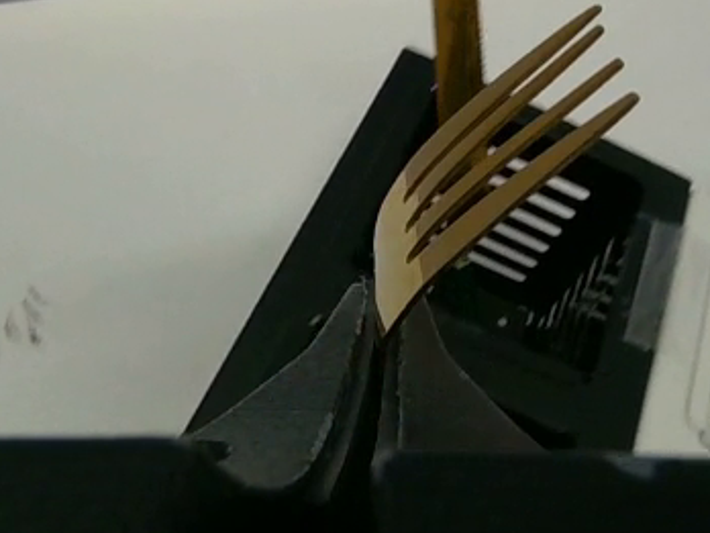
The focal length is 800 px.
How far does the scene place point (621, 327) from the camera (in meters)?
0.226

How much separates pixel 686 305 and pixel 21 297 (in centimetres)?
25.7

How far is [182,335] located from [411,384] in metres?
0.257

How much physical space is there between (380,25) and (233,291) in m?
0.182

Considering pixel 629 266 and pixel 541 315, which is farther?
pixel 541 315

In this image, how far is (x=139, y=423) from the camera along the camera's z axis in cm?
32.3

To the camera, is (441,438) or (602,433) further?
(602,433)

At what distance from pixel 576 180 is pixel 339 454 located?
20.8cm

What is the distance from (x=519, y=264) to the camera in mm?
315

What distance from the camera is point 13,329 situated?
33.1cm

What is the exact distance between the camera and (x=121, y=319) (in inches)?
13.41

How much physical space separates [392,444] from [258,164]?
1.035ft

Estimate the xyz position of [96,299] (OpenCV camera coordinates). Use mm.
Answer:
(-107, 13, 343)

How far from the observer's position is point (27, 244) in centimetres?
34.9

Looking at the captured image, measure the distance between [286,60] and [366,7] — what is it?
0.064 metres

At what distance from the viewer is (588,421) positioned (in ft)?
0.694

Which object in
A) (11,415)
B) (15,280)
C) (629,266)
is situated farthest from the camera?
(15,280)

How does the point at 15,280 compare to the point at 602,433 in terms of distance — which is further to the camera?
the point at 15,280

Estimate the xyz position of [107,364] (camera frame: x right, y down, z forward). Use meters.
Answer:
(-0.098, 0.039, 0.331)

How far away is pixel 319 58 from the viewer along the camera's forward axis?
1.384 ft

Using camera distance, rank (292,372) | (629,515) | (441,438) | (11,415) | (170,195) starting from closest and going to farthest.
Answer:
(629,515)
(441,438)
(292,372)
(11,415)
(170,195)

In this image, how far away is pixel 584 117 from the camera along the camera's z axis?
431 millimetres

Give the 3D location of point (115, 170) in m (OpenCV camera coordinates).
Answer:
(-0.109, -0.044, 0.372)
